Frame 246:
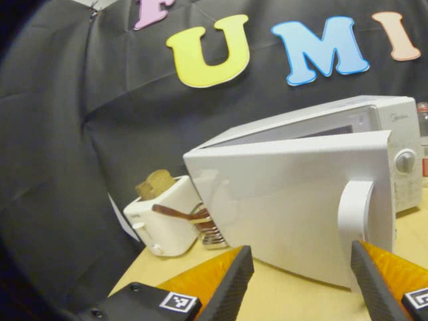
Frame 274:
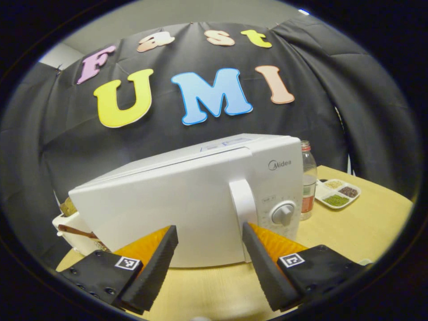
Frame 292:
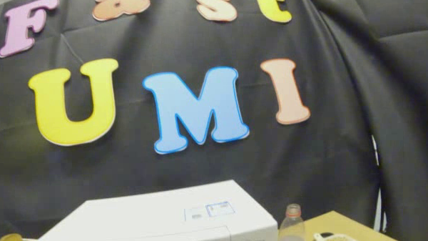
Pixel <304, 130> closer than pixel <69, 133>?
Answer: no
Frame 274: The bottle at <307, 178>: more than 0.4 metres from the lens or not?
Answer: no
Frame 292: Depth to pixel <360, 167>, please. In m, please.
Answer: It's 1.016 metres away.
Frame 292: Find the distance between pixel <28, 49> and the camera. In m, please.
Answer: Depth: 0.702 metres.
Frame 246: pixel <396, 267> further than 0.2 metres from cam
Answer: no
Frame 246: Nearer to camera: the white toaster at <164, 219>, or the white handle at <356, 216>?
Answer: Going with the white handle.
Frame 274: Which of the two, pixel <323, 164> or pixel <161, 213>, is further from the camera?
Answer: The more distant is pixel <323, 164>.
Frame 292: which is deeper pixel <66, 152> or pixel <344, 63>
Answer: Pixel <344, 63> sits farther back.
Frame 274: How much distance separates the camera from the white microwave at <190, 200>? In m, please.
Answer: 0.172 metres, roughly.
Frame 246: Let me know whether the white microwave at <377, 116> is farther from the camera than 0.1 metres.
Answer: yes
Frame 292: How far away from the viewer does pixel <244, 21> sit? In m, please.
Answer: Roughly 1.045 metres.
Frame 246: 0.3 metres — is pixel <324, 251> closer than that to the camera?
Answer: yes
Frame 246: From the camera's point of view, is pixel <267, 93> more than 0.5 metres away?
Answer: yes
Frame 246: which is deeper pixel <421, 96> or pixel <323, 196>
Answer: Pixel <421, 96> is further away.
